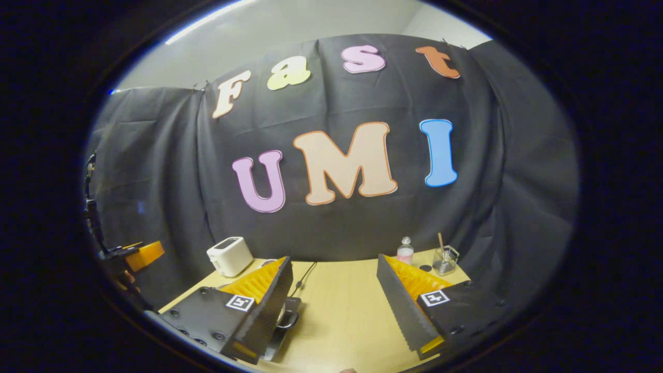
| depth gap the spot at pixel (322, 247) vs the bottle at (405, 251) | 20.8 cm |
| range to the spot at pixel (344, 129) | 58.9 cm |
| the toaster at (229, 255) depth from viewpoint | 58.1 cm |
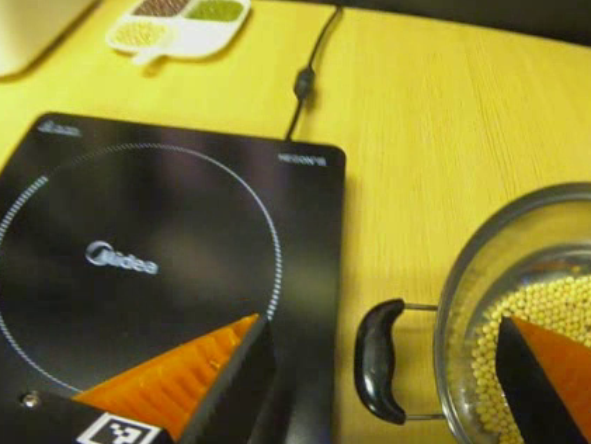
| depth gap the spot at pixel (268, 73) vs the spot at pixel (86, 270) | 17.8 cm |
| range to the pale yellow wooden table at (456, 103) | 41.2 cm |
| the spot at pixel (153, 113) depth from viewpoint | 39.8 cm |
